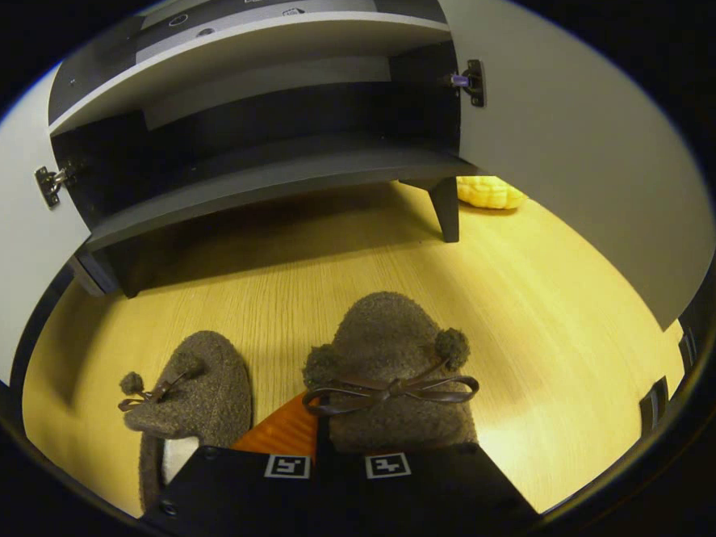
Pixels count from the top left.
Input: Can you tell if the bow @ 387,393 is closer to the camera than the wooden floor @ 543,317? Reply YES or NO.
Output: YES.
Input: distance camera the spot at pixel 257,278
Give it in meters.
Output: 0.303 meters.
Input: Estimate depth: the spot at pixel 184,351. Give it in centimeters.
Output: 15.7 centimeters.
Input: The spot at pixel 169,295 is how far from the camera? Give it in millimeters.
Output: 284 millimeters.
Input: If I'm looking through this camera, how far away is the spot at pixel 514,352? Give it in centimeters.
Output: 20.2 centimeters.
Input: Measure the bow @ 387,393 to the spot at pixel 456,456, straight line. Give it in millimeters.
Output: 47 millimeters.
